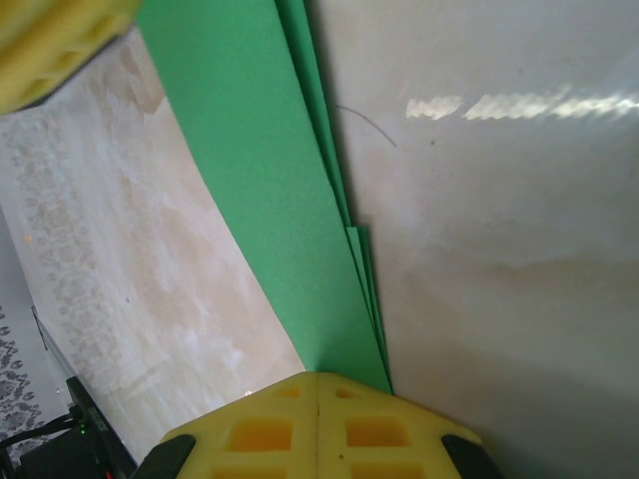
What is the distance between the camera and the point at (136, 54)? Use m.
0.111
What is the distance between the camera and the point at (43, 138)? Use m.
0.220
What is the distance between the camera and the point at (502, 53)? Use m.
0.046
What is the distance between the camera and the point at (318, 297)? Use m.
0.084
